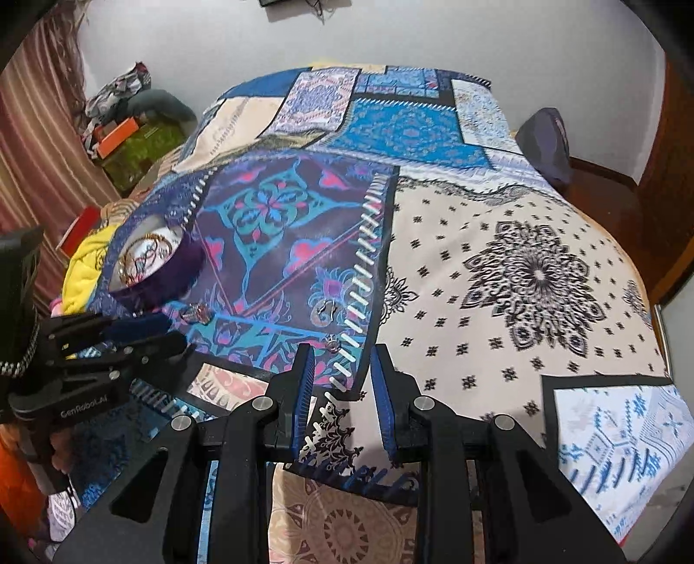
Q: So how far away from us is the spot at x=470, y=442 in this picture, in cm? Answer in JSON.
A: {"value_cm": 6.1}
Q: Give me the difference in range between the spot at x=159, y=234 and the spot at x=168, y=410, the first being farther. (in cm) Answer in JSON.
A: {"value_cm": 7.2}
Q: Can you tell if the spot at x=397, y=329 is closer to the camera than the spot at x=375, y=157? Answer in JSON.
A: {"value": true}
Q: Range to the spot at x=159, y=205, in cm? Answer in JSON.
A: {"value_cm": 28.4}
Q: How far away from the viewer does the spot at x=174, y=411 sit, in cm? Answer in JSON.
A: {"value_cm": 14.7}
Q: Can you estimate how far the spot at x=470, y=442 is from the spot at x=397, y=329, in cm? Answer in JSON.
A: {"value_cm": 10.2}
